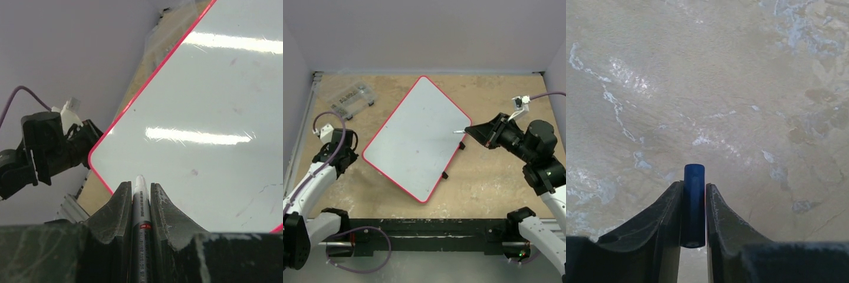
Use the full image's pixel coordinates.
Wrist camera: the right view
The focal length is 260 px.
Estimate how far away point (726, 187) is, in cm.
21.3
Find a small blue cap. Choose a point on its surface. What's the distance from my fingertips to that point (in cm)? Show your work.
Where the fingertips would meet: pixel (693, 189), depth ≈ 14.8 cm
Small blue cap: pixel (693, 208), depth ≈ 12.3 cm
Ahead = object depth − fingertip depth = 12.3 − 14.8 = -2.5 cm
Right of the fingertips ≈ 0.1 cm
Down from the fingertips ≈ 0.5 cm
Straight-line distance = √(ahead² + right² + down²) = √((-2.5)² + 0.1² + 0.5²) = 2.6 cm
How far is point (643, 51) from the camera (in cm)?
18.9
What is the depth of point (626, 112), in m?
0.193
